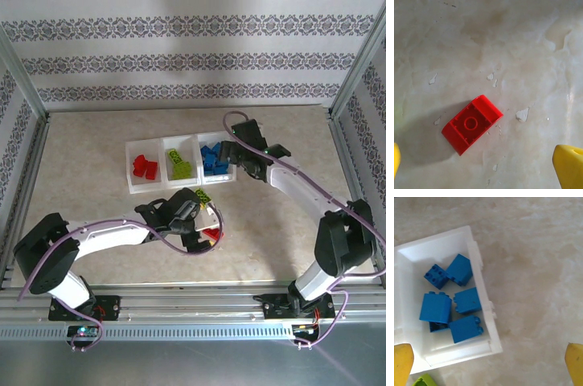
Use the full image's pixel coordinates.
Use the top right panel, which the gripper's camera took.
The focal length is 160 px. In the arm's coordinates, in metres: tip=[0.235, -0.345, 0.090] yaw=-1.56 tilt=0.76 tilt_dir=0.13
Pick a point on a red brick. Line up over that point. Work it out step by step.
Red brick: pixel (471, 124)
Where the gripper would land: (484, 148)
Error right in the image ≈ -0.011 m
Error up in the image ≈ 0.024 m
Image right, in the arm's axes = (cos(yaw), sin(yaw)) = (cos(-1.56), sin(-1.56)) = (0.011, -1.000)
Image up, in the arm's axes = (-sin(yaw), cos(yaw)) = (1.000, 0.011)
Move = error right · image right + error up · image up = -0.011 · (0.011, -1.000) + 0.024 · (1.000, 0.011) = (0.024, 0.011) m
Goal = tip + move = (0.235, -0.345) + (0.024, 0.011) = (0.259, -0.334) m
Length of the move = √(0.024² + 0.011²) = 0.026 m
Already lined up (within 0.02 m)? 0.026 ≥ 0.02, so no
